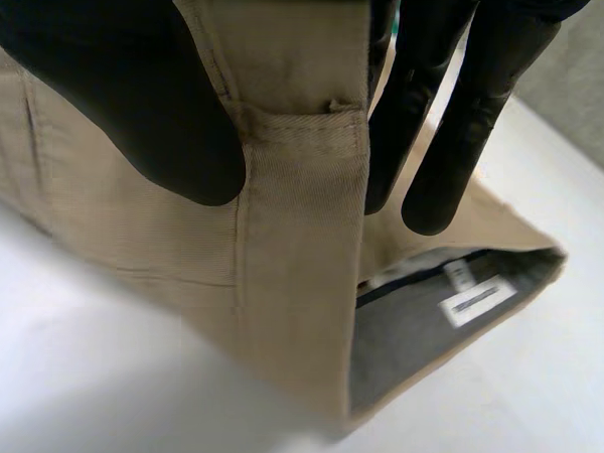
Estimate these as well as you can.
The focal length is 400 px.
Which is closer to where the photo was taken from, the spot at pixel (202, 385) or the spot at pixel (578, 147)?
That would be the spot at pixel (202, 385).
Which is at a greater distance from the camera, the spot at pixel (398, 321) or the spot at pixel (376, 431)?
The farther one is the spot at pixel (398, 321).
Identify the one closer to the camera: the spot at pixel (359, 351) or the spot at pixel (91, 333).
The spot at pixel (91, 333) is the nearer one.
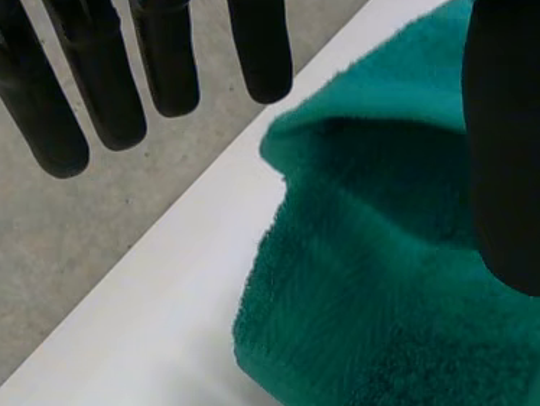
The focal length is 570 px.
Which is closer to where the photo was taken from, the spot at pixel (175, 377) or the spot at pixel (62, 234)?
That would be the spot at pixel (175, 377).
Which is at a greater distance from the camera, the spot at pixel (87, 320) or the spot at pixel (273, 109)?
The farther one is the spot at pixel (273, 109).
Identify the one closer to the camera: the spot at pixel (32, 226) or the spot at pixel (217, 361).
The spot at pixel (217, 361) is the nearer one.
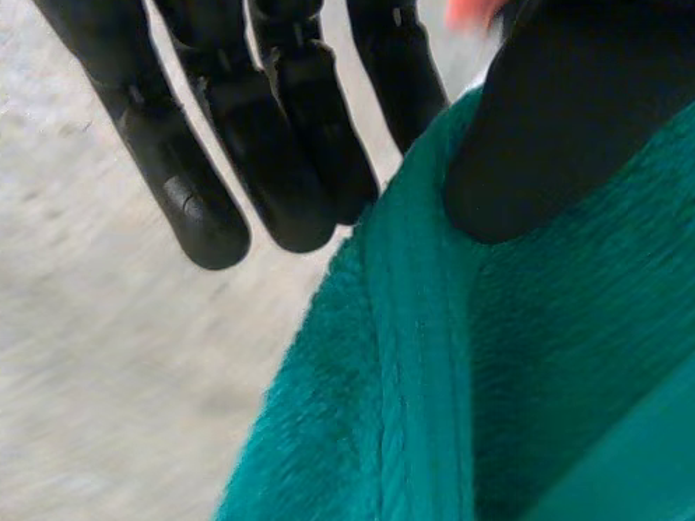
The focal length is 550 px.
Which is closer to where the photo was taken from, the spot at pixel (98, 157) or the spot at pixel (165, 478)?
That would be the spot at pixel (165, 478).
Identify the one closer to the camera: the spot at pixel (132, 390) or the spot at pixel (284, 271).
The spot at pixel (132, 390) is the nearer one.
